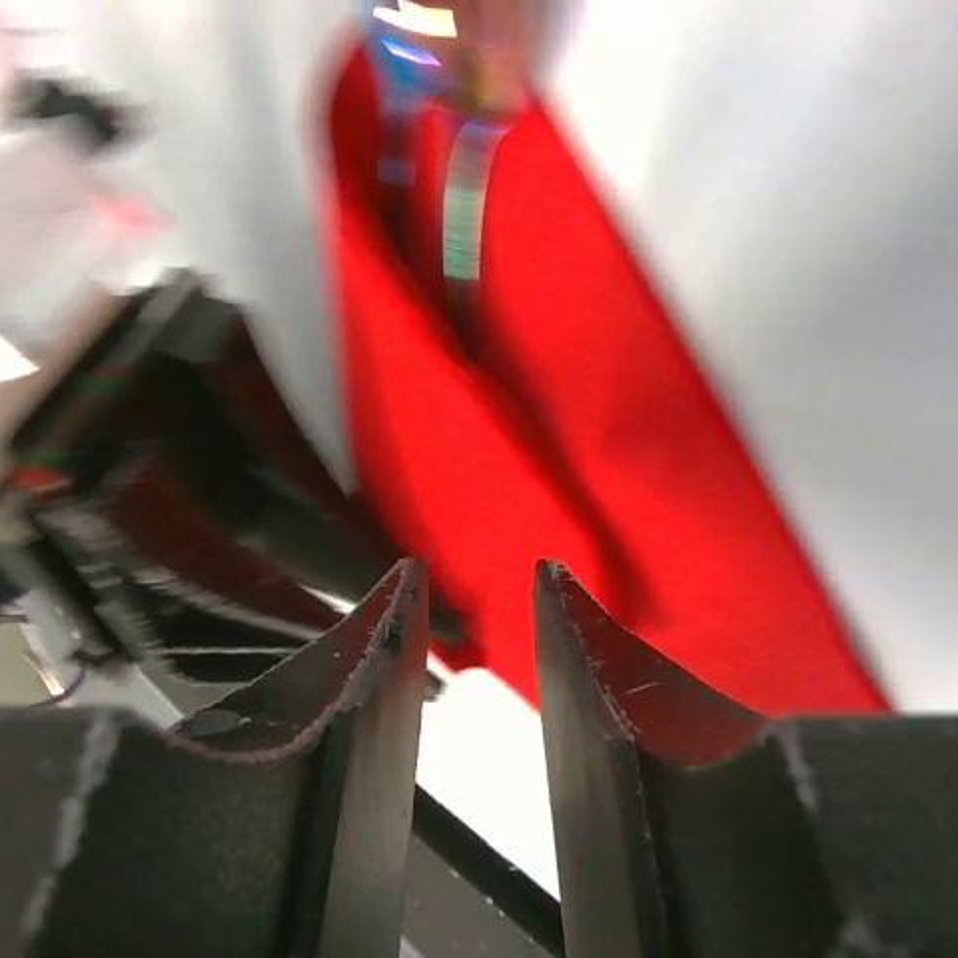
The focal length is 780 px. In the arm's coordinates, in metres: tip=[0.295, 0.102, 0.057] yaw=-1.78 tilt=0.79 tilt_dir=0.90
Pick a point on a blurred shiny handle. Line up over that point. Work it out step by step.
Blurred shiny handle: at (468, 210)
Spot straight below the gripper: (620, 474)
Gap right in the picture ≈ -0.043 m
Gap up in the picture ≈ 0.053 m
Picture right, in the arm's axes = (cos(yaw), sin(yaw)) = (cos(-1.78), sin(-1.78)) = (-0.208, -0.978)
Picture up, in the arm's axes = (-sin(yaw), cos(yaw)) = (0.978, -0.208)
Move = gap right × picture right + gap up × picture up = -0.043 × (-0.208, -0.978) + 0.053 × (0.978, -0.208) = (0.061, 0.031) m
Target = tip + move = (0.295, 0.102) + (0.061, 0.031) = (0.356, 0.133) m
Length of the move = √(0.061² + 0.031²) = 0.068 m
Lined up before the move (within 0.02 m)? 0.068 ≥ 0.02, so no
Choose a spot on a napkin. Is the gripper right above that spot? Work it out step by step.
Napkin: at (637, 499)
Spot straight below the gripper: (620, 474)
Gap right in the picture ≈ 0.005 m
Gap up in the picture ≈ -0.005 m
Picture right, in the arm's axes = (cos(yaw), sin(yaw)) = (cos(-1.78), sin(-1.78)) = (-0.208, -0.978)
Picture up, in the arm's axes = (-sin(yaw), cos(yaw)) = (0.978, -0.208)
Move = gap right × picture right + gap up × picture up = 0.005 × (-0.208, -0.978) + (-0.005) × (0.978, -0.208) = (-0.006, -0.004) m
Target = tip + move = (0.295, 0.102) + (-0.006, -0.004) = (0.289, 0.098) m
Length of the move = √((-0.006)² + (-0.004)²) = 0.007 m
Lined up (within 0.02 m)? 0.007 < 0.02, so yes
